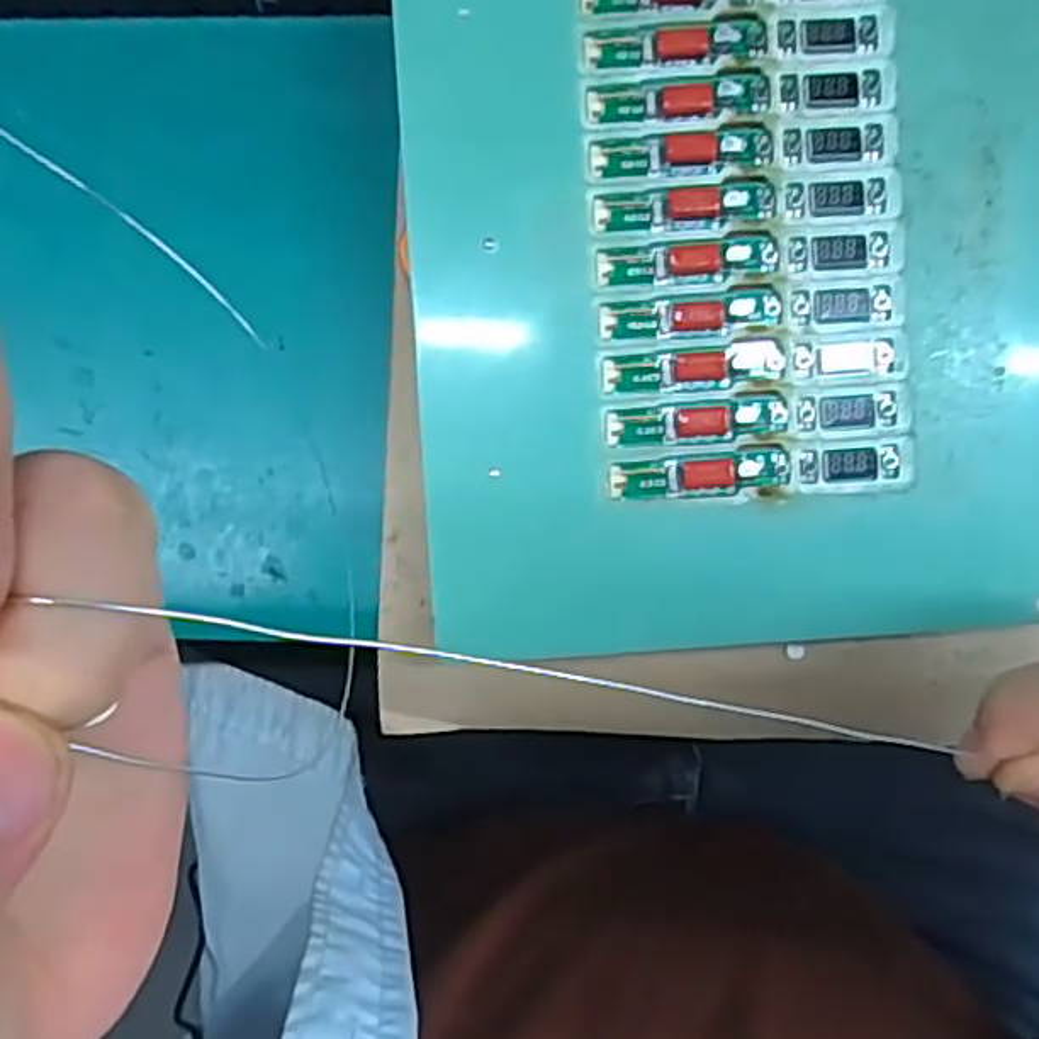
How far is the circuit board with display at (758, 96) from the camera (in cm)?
30.7
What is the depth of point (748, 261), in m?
0.308
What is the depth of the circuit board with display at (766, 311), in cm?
31.2
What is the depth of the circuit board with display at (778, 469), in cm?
31.2
